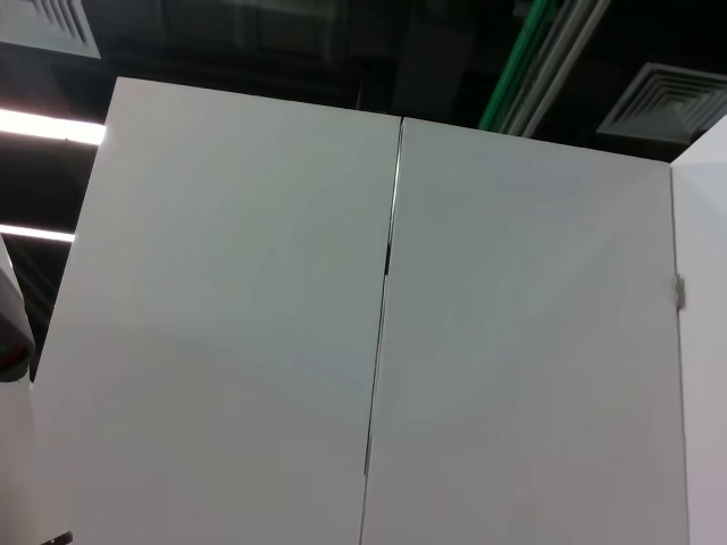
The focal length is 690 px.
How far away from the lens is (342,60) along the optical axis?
131.07 inches

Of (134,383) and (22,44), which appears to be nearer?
(134,383)

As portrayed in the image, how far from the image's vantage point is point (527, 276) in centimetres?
90.8

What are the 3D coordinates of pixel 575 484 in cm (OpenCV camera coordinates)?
(24.4, 25.2, 82.9)

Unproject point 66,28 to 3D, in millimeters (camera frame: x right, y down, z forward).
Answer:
(-1425, -1148, 3249)

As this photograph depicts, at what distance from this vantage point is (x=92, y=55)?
134.38 inches

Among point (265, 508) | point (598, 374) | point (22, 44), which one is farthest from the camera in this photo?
point (22, 44)

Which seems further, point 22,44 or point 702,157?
point 22,44

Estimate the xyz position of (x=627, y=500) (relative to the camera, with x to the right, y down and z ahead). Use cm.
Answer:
(30.8, 27.2, 83.6)

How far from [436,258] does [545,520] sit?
34.2 centimetres

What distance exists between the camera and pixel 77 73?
3.553m

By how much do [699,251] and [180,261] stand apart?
2.194 feet

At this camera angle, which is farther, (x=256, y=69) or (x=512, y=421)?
(x=256, y=69)

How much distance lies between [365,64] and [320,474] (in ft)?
9.326

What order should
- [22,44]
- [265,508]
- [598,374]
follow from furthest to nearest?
[22,44]
[598,374]
[265,508]

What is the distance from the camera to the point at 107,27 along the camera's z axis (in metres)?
3.222

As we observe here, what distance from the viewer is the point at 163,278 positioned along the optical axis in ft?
2.757

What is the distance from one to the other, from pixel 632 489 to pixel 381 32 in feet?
8.742

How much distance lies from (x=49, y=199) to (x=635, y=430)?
3.998 m

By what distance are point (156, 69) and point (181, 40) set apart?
0.298 m

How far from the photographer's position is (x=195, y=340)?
0.819m

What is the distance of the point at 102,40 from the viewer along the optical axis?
3.309 m

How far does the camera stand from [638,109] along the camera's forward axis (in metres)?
3.514
